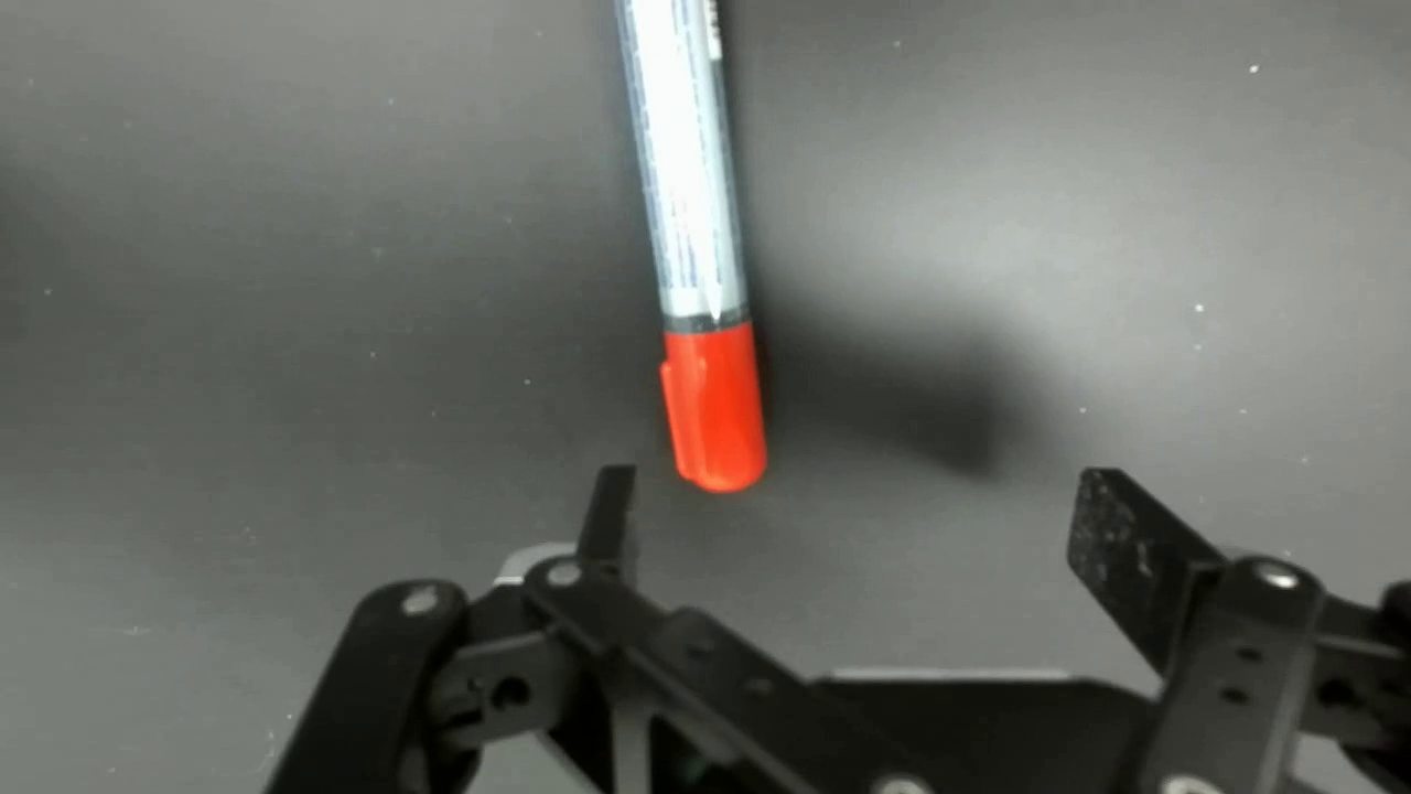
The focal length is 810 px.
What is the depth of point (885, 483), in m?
0.189
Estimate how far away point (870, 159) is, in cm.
16.5
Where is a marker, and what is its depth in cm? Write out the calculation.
Location: (708, 387)
Endpoints: (654, 248), (738, 238)
Size in the image = sqrt((738 - 654)**2 + (248 - 238)**2) = 85 px
True size ~ 1.7 cm
Distance from the camera = focal length * true size / size in the image = 810 * 1.7 / 85 = 16.2 cm
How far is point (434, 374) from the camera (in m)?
0.181
